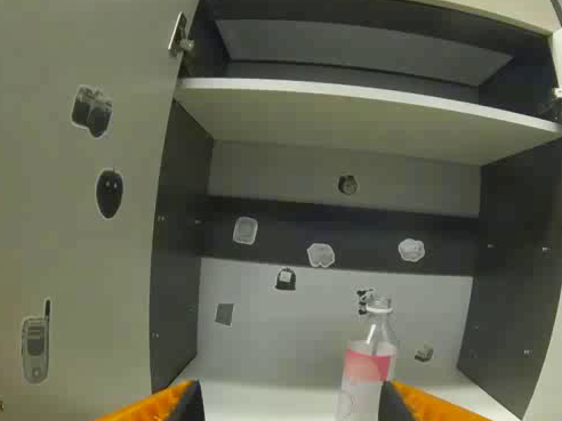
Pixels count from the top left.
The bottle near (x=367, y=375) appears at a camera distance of 330 mm.
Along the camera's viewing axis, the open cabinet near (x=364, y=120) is 437 mm out.
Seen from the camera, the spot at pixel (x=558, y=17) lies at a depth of 352 mm.
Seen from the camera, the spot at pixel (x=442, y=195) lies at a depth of 584 mm.
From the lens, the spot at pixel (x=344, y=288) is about 578 mm away.
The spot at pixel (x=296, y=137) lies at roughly 551 mm from the camera.
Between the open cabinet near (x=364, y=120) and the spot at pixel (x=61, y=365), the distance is 428 mm.
